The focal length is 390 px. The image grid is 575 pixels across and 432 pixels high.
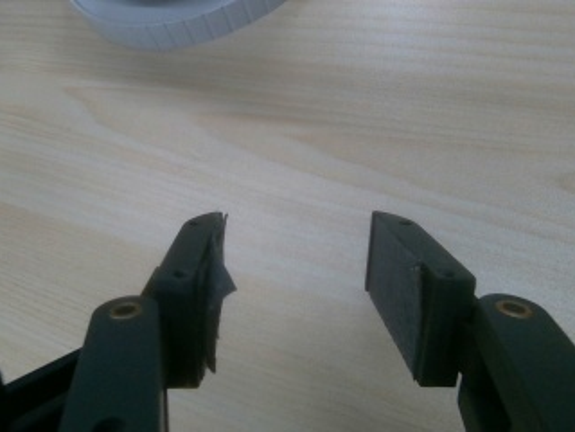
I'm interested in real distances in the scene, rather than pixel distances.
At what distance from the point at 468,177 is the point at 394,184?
0.026 metres

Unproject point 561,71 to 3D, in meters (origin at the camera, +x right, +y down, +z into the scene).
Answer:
(0.106, -0.056, 0.159)

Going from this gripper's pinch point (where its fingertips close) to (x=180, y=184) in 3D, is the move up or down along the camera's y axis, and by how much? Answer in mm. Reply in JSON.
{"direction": "up", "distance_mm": 20}

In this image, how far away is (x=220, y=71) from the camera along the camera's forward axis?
19.1 centimetres

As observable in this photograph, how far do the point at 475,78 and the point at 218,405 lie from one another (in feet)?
0.530

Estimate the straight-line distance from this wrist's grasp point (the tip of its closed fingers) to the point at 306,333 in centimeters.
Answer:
4.5

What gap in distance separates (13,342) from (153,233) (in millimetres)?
75

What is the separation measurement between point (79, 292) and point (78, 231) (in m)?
0.029

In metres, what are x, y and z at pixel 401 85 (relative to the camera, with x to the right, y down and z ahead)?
(0.048, -0.056, 0.170)

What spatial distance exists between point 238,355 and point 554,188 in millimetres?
127

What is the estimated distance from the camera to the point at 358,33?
18.4 centimetres

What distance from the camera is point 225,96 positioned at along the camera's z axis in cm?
18.5

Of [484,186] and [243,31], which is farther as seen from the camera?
[243,31]

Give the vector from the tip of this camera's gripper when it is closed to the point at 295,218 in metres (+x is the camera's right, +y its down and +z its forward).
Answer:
(0.002, -0.005, 0.043)

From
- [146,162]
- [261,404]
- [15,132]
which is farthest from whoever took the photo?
[15,132]

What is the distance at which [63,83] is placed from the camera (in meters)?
0.209

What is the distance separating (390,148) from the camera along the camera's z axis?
0.160 metres

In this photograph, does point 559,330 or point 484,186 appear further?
point 484,186

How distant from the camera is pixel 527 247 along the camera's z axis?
0.137m

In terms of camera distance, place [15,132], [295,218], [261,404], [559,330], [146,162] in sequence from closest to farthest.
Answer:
1. [559,330]
2. [261,404]
3. [295,218]
4. [146,162]
5. [15,132]

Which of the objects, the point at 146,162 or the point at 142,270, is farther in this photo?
the point at 146,162

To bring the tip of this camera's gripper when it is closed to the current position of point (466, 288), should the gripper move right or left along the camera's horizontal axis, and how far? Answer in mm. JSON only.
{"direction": "right", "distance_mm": 31}

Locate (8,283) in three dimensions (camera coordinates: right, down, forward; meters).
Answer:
(-0.127, 0.031, 0.168)

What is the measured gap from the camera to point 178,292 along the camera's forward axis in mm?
70

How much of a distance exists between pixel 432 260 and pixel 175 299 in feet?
0.164

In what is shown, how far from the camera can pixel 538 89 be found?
0.517ft

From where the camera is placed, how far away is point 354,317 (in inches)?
5.46
